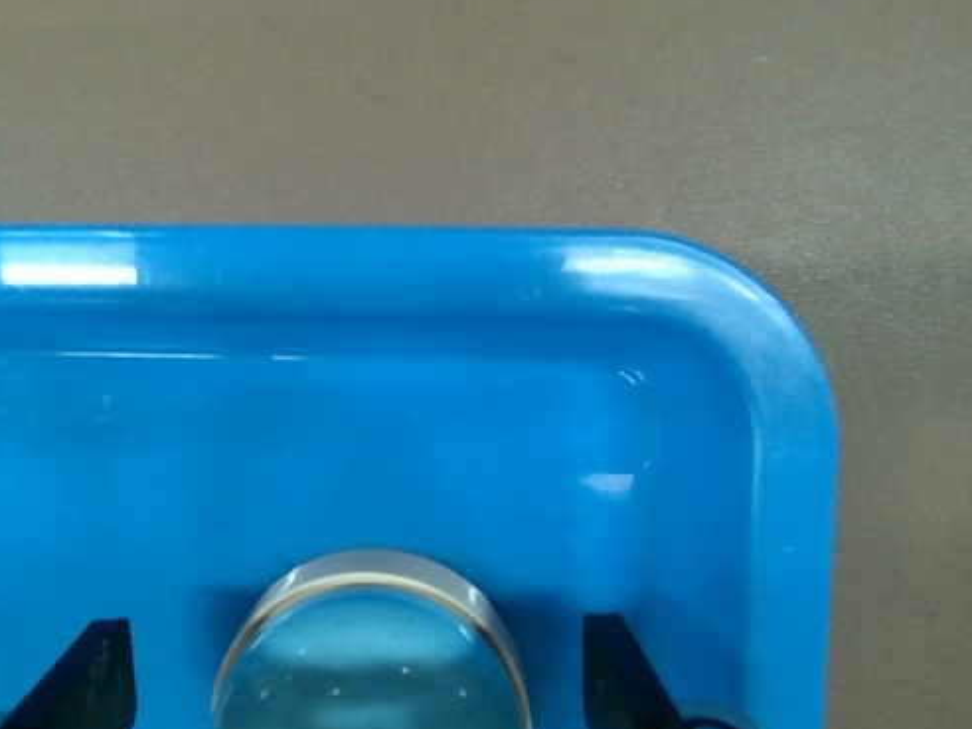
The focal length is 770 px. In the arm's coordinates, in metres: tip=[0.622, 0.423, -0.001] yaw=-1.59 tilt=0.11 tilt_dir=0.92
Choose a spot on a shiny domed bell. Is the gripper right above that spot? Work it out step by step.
Shiny domed bell: at (370, 704)
Going straight down, the gripper lands at: (357, 629)
Gap right in the image ≈ 0.008 m
Gap up in the image ≈ 0.002 m
Image right, in the arm's axes = (cos(yaw), sin(yaw)) = (cos(-1.59), sin(-1.59)) = (-0.019, -1.000)
Image up, in the arm's axes = (-sin(yaw), cos(yaw)) = (1.000, -0.019)
Move = gap right × image right + gap up × image up = 0.008 × (-0.019, -1.000) + 0.002 × (1.000, -0.019) = (0.002, -0.008) m
Target = tip + move = (0.622, 0.423) + (0.002, -0.008) = (0.624, 0.415) m
Length of the move = √(0.002² + (-0.008)²) = 0.008 m
Lined up (within 0.02 m)? 0.008 < 0.02, so yes
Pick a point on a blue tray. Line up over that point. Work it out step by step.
Blue tray: at (789, 425)
Going straight down, the gripper lands at: (357, 629)
Gap right in the image ≈ 0.077 m
Gap up in the image ≈ 0.048 m
Image right, in the arm's axes = (cos(yaw), sin(yaw)) = (cos(-1.59), sin(-1.59)) = (-0.019, -1.000)
Image up, in the arm's axes = (-sin(yaw), cos(yaw)) = (1.000, -0.019)
Move = gap right × image right + gap up × image up = 0.077 × (-0.019, -1.000) + 0.048 × (1.000, -0.019) = (0.047, -0.078) m
Target = tip + move = (0.622, 0.423) + (0.047, -0.078) = (0.669, 0.345) m
Length of the move = √(0.047² + (-0.078)²) = 0.091 m
Lined up to begin with (within 0.02 m)? 0.091 ≥ 0.02, so no
